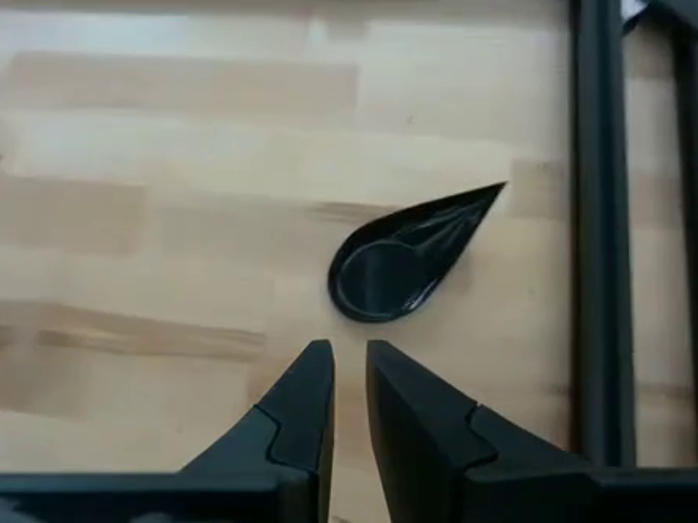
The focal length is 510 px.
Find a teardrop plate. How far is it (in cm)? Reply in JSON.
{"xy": [410, 263], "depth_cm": 24.9}
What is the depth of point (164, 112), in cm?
30.2
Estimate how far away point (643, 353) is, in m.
0.24
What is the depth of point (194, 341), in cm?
26.3
